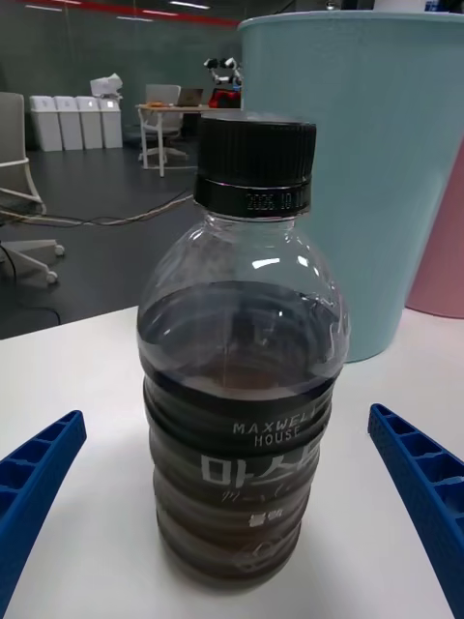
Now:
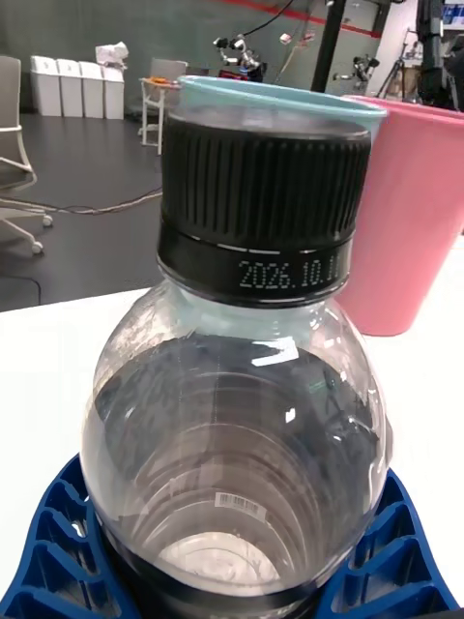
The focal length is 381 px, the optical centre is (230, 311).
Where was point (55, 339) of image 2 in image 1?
[112, 351]
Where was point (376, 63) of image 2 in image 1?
hidden
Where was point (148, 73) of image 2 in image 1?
[144, 99]
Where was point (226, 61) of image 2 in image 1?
[218, 80]
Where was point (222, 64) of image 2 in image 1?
[215, 83]
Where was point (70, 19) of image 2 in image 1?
[64, 58]
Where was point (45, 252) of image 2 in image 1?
[60, 282]
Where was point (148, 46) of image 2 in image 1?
[141, 75]
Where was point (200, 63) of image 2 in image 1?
[193, 84]
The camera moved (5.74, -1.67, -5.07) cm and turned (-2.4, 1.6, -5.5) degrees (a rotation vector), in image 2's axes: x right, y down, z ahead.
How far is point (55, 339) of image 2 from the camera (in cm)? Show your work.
Same point in image 1: (112, 351)
Lens distortion: small
With the camera's turn undone = (112, 351) rotated by (2.4, -1.6, 5.5) degrees = (98, 323)
Shift in x = 98 - 55 = 43 px
Pixels from centre = 98 - 230 = -132 px
Depth = (focal length · move right - pixels from centre · move ahead) / shift = (381 · 5.74 - (-132) · (-5.07)) / 43 = (2186.94 - 669.24) / 43 = 1517.7 / 43 = 35.3 cm
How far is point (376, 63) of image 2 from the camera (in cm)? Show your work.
Same point in image 1: hidden, so can't triangulate
Estimated depth ≈ 621.5 cm
